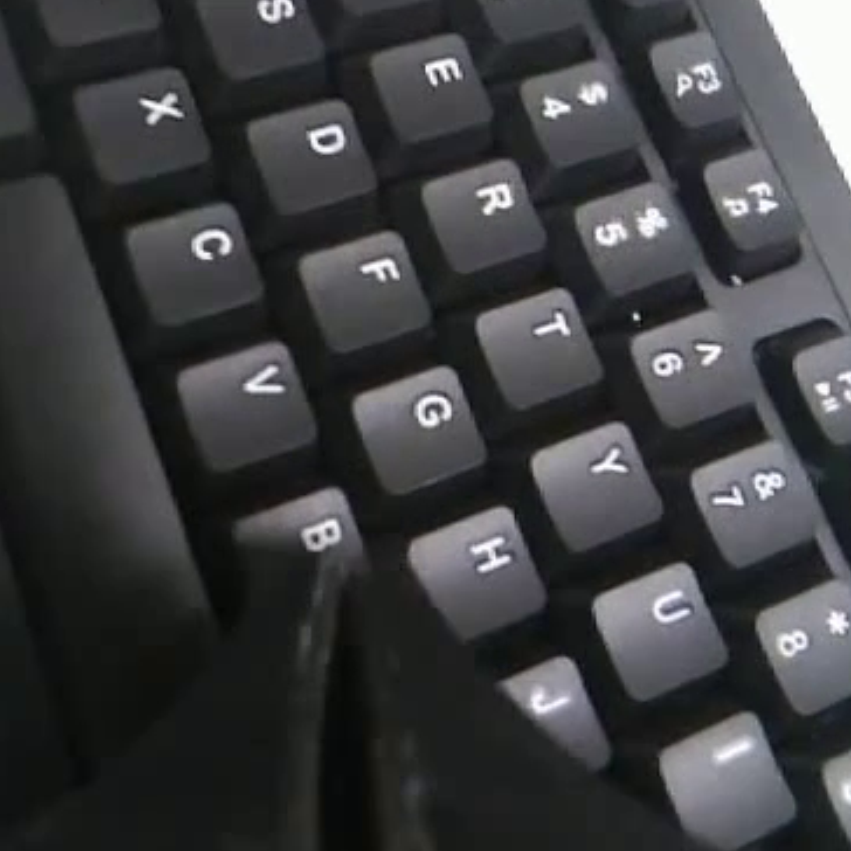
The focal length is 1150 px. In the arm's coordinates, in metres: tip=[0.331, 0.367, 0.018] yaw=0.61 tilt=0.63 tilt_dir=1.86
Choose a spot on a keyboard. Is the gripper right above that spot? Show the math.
Keyboard: pixel (351, 162)
Going straight down, the gripper lands at: (312, 691)
Error right in the image ≈ 0.005 m
Error up in the image ≈ 0.066 m
Image right, in the arm's axes = (cos(yaw), sin(yaw)) = (cos(0.61), sin(0.61)) = (0.820, 0.573)
Image up, in the arm's axes = (-sin(yaw), cos(yaw)) = (-0.573, 0.820)
Move = error right × image right + error up × image up = 0.005 × (0.820, 0.573) + 0.066 × (-0.573, 0.820) = (-0.034, 0.057) m
Target = tip + move = (0.331, 0.367) + (-0.034, 0.057) = (0.297, 0.424) m
Length of the move = √((-0.034)² + 0.057²) = 0.066 m
Lined up (within 0.02 m)? 0.066 ≥ 0.02, so no
